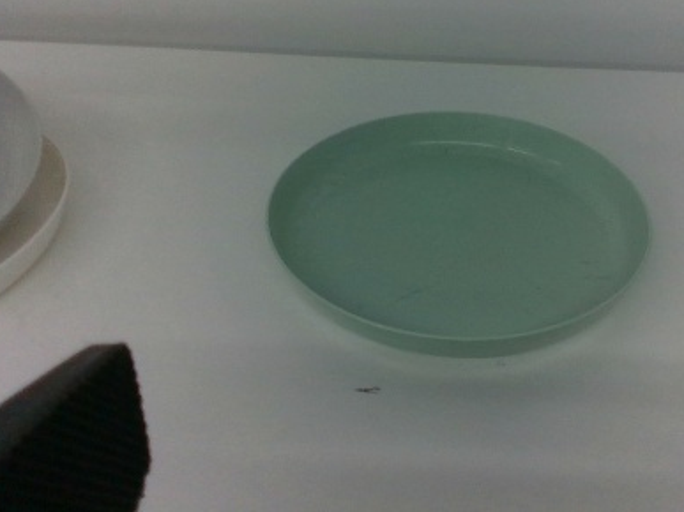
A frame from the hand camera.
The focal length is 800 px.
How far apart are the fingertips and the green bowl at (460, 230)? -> 0.296 m.
